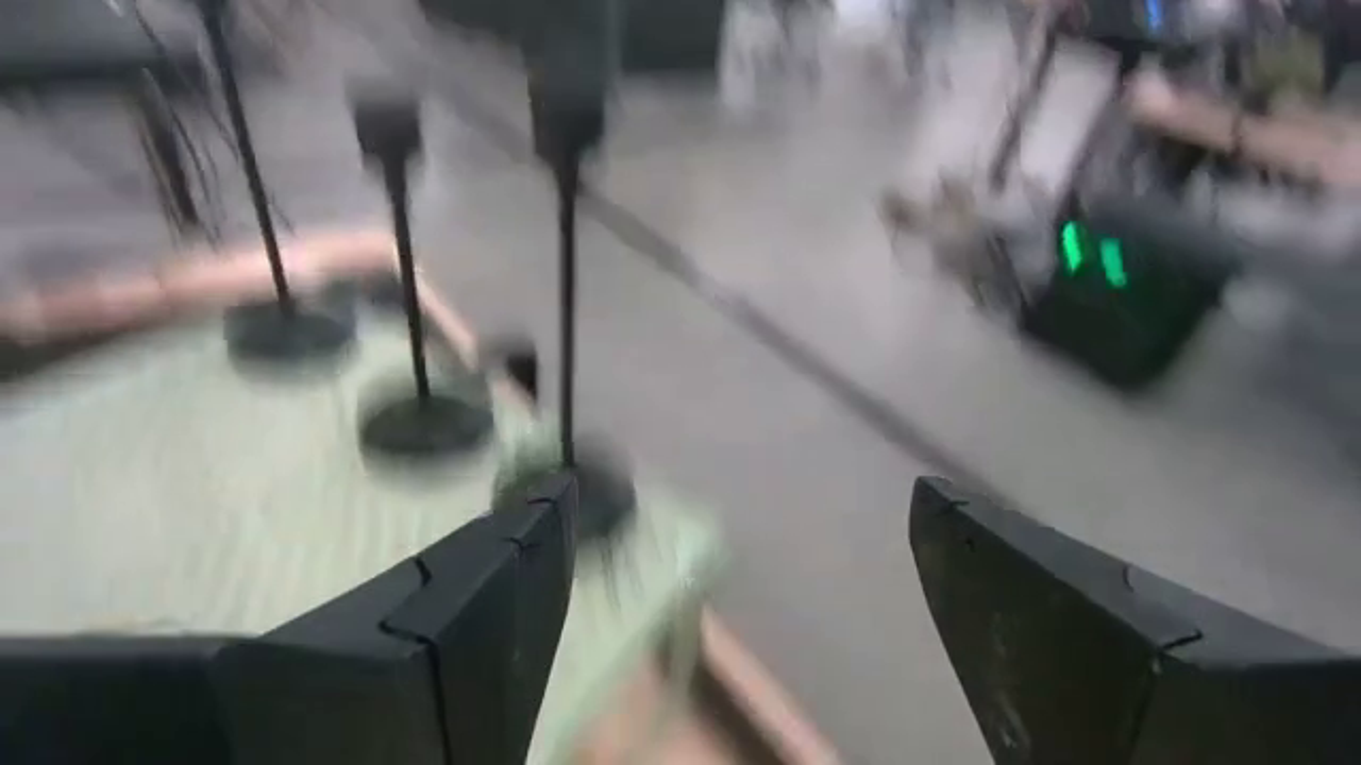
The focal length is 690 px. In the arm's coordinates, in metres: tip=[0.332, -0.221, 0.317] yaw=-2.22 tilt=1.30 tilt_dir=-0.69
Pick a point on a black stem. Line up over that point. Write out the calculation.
Black stem: pixel (394, 171)
Spot straight below the gripper: below the image
Error right in the image ≈ -0.119 m
Error up in the image ≈ 0.186 m
Image right, in the arm's axes = (cos(yaw), sin(yaw)) = (cos(-2.22), sin(-2.22)) = (-0.605, -0.797)
Image up, in the arm's axes = (-sin(yaw), cos(yaw)) = (0.797, -0.605)
Move = error right × image right + error up × image up = -0.119 × (-0.605, -0.797) + 0.186 × (0.797, -0.605) = (0.220, -0.018) m
New position = tip + move = (0.332, -0.221) + (0.220, -0.018) = (0.552, -0.239) m
Length of the move = √(0.220² + (-0.018)²) = 0.221 m
Lined up already (within 0.02 m)? 0.221 ≥ 0.02, so no
